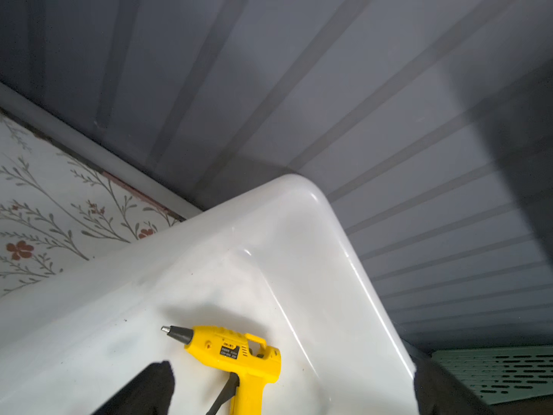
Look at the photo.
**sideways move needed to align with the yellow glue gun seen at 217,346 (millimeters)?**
left: 69 millimeters

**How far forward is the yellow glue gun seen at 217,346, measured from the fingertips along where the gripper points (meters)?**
0.110 meters

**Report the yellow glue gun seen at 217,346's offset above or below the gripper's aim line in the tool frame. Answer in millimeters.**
down: 117 millimeters

